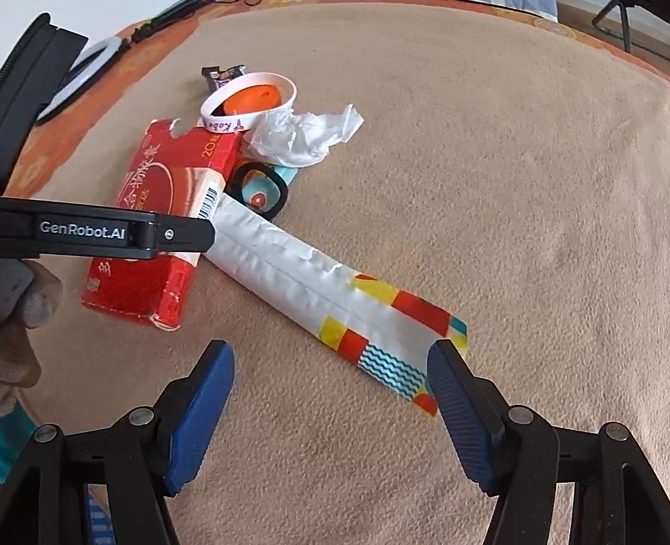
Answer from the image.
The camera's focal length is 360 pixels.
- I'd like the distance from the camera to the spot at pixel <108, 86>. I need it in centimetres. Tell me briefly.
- From the lens, the spot at pixel <108, 86> is about 42.8 cm away.
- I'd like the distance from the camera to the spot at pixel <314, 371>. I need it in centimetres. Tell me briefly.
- From the lens, the spot at pixel <314, 371> is about 16.5 cm away.
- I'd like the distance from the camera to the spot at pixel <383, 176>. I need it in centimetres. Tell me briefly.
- From the lens, the spot at pixel <383, 176> is about 21.3 cm away.
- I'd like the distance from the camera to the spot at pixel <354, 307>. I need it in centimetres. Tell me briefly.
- From the lens, the spot at pixel <354, 307> is about 15.7 cm away.
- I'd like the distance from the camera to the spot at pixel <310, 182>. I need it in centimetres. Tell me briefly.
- From the lens, the spot at pixel <310, 182> is about 22.1 cm away.
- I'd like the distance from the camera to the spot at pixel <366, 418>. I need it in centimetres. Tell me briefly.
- From the lens, the spot at pixel <366, 418> is about 15.0 cm away.
